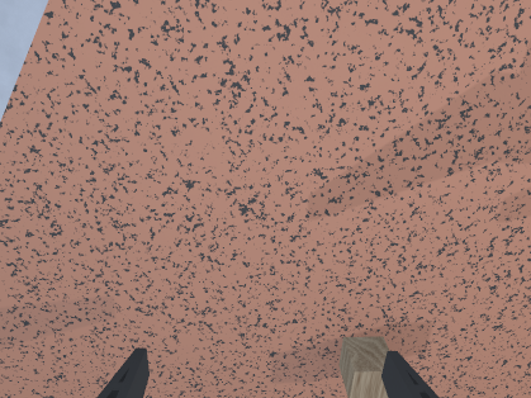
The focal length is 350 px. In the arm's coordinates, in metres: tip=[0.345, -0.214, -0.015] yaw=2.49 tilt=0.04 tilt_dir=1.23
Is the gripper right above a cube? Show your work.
Cube: pixel (364, 368)
Where the gripper would land: (261, 263)
Offset right in the image ≈ 0.062 m
Offset up in the image ≈ -0.056 m
Image right, in the arm's axes = (cos(yaw), sin(yaw)) = (cos(2.49), sin(2.49)) = (-0.795, 0.606)
Image up, in the arm's axes = (-sin(yaw), cos(yaw)) = (-0.606, -0.795)
Move = offset right × image right + offset up × image up = 0.062 × (-0.795, 0.606) + (-0.056) × (-0.606, -0.795) = (-0.015, 0.082) m
Target = tip + move = (0.345, -0.214) + (-0.015, 0.082) = (0.330, -0.132) m
Length of the move = √((-0.015)² + 0.082²) = 0.083 m
Lined up (within 0.02 m)? 0.083 ≥ 0.02, so no
